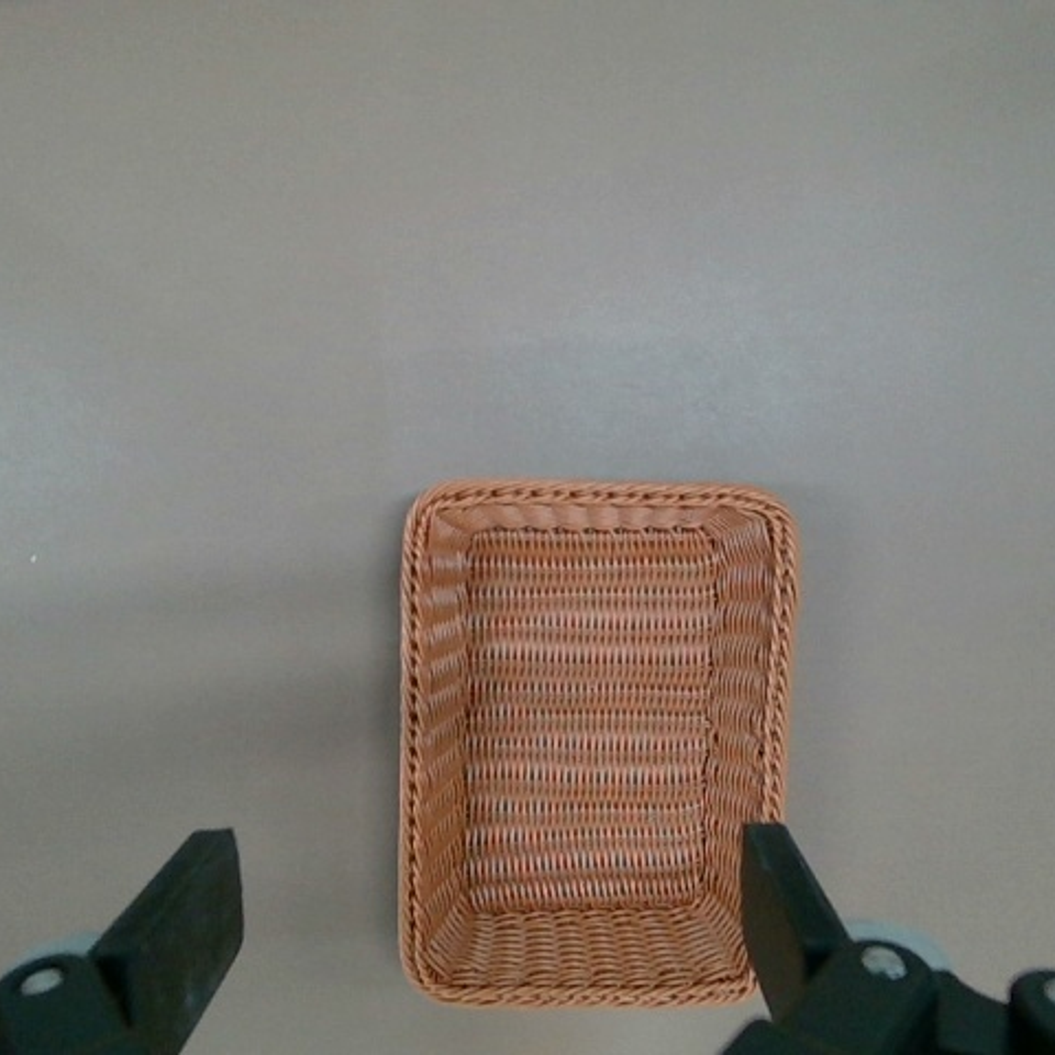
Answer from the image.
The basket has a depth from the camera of 57.6 cm.
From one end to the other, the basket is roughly 33.2 cm.
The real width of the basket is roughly 23.7 cm.
